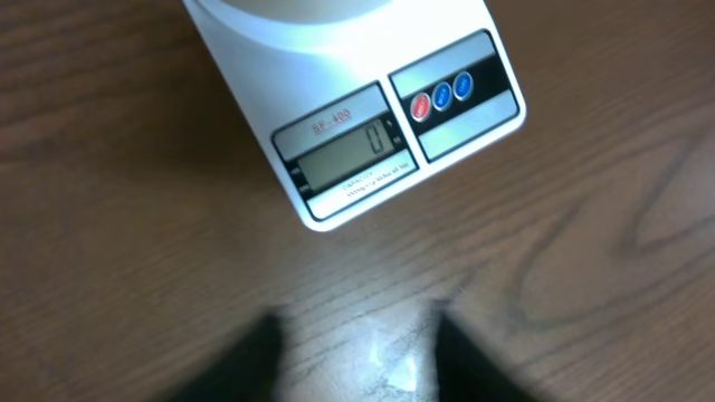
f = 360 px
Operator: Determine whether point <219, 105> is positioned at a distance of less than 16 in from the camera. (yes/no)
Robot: yes
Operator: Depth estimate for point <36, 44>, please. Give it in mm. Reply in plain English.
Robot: The distance from the camera to point <36, 44> is 198 mm.
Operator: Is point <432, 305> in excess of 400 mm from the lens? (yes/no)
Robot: no
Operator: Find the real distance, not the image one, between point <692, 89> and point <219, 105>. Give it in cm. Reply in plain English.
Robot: The actual distance between point <692, 89> and point <219, 105> is close to 32.1 cm.
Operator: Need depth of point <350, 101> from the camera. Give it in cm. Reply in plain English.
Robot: The depth of point <350, 101> is 20.0 cm.
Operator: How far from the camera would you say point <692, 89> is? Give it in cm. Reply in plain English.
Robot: Measured from the camera, point <692, 89> is 25.5 cm away.
